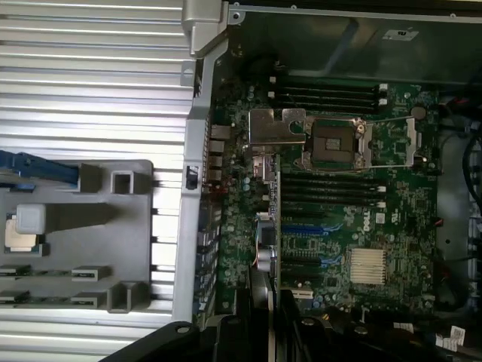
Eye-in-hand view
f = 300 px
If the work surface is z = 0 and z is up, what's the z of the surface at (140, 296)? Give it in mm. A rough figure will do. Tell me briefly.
The surface at (140, 296) is 18 mm above the work surface.
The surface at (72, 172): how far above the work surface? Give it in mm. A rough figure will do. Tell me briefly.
Relative to the work surface, the height of the surface at (72, 172) is 55 mm.
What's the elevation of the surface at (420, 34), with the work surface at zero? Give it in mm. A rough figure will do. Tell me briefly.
The surface at (420, 34) is 122 mm above the work surface.
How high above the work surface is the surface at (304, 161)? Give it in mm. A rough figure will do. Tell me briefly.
Relative to the work surface, the height of the surface at (304, 161) is 15 mm.
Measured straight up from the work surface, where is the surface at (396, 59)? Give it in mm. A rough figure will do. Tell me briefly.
Relative to the work surface, the height of the surface at (396, 59) is 67 mm.
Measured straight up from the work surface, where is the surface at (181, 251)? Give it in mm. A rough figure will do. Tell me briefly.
Measured up from the work surface, the surface at (181, 251) is at 165 mm.
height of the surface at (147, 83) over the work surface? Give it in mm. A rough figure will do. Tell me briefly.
The surface at (147, 83) is 0 mm above the work surface.
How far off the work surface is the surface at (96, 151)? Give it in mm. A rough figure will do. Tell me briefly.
The surface at (96, 151) is 0 mm above the work surface.
